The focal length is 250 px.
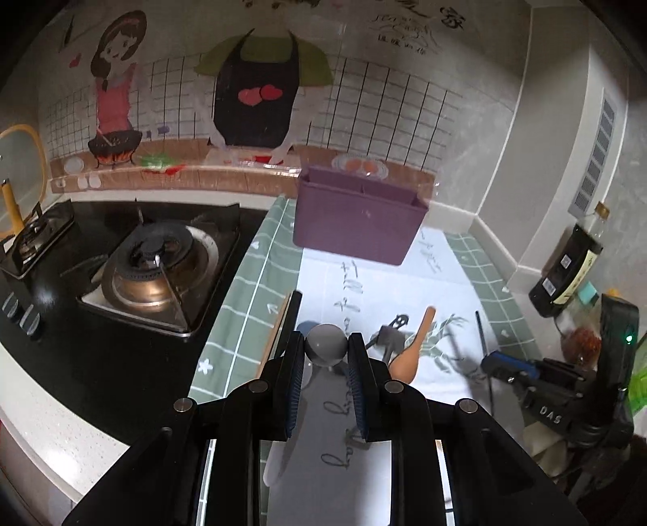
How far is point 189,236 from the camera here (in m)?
0.297

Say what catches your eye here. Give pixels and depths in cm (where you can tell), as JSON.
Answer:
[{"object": "metal spoon", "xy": [325, 345], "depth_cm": 11.4}, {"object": "gas stove", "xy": [149, 266], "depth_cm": 25.1}, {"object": "dark bottle", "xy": [566, 271]}, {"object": "purple utensil holder", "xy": [358, 216], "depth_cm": 34.0}]

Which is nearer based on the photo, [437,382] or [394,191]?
[437,382]

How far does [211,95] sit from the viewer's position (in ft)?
1.184

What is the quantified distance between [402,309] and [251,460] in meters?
0.298

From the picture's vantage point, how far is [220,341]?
0.220 meters

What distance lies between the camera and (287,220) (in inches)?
16.77

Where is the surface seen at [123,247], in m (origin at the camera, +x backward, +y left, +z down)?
(-0.260, 0.276, -0.037)

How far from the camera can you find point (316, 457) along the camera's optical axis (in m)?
0.168

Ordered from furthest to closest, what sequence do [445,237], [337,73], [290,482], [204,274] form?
[445,237] → [337,73] → [204,274] → [290,482]

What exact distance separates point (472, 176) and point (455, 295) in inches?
12.04

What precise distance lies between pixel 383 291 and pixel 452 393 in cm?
16.7

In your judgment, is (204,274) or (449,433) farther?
(204,274)

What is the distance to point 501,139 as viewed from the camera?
395 millimetres

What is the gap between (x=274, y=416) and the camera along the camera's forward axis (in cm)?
6.9

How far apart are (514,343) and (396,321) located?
0.694 feet

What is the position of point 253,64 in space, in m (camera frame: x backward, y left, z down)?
(-0.327, 0.131, -0.389)

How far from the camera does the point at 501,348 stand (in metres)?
0.288
